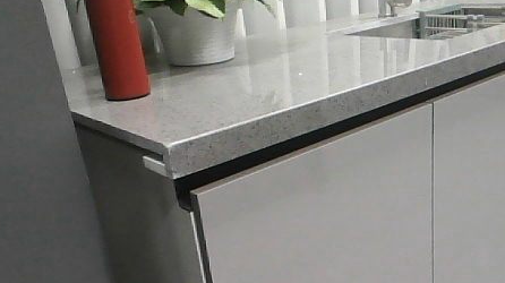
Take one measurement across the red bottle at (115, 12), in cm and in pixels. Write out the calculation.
Actual size ≈ 6.6 cm
Endpoints: (89, 19), (135, 8)
Size in pixels = sqrt((135 - 89)^2 + (19 - 8)^2) = 47 px
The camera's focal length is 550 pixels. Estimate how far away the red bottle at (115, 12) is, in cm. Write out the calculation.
Depth = focal length * actual size / size in pixels = 550 * 6.6 / 47 = 77.2 cm
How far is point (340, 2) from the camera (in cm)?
159.8
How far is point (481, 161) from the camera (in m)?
1.140
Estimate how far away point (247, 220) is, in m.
0.741
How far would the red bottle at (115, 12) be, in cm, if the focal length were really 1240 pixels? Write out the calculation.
Depth = focal length * actual size / size in pixels = 1240 * 6.6 / 47 = 174.1 cm
